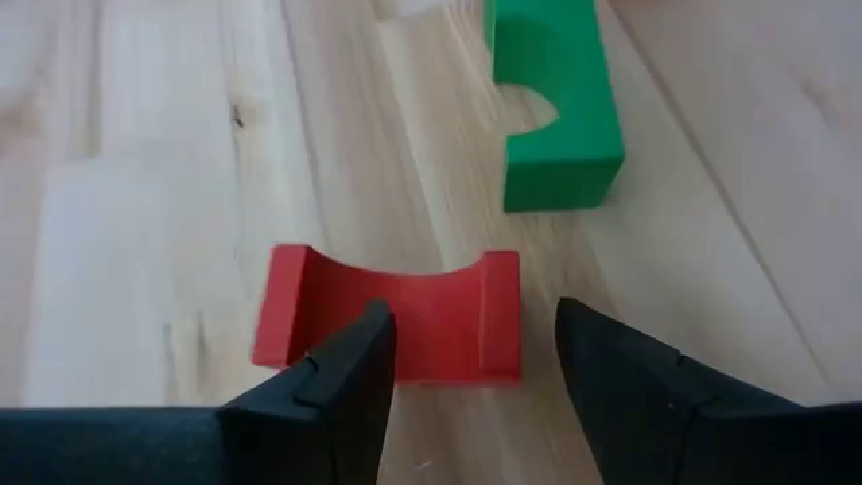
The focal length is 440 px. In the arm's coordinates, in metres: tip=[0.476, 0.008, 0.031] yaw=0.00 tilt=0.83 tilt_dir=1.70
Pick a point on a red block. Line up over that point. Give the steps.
Red block: pixel (438, 326)
Where the gripper would land: (475, 323)
Offset right in the image: about -0.010 m
Offset up in the image: about -0.001 m
Image right, in the arm's axes = (cos(yaw), sin(yaw)) = (cos(0.00), sin(0.00)) = (1.000, 0.000)
Image up, in the arm's axes = (-sin(yaw), cos(yaw)) = (0.000, 1.000)
Move = offset right * image right + offset up * image up = -0.010 * (1.000, 0.000) + (-0.001) * (0.000, 1.000) = (-0.010, -0.001) m
Target = tip + move = (0.476, 0.008) + (-0.010, -0.001) = (0.466, 0.007) m
Length of the move = sqrt((-0.010)^2 + (-0.001)^2) = 0.010 m
Lined up already (within 0.02 m)? 0.010 < 0.02, so yes
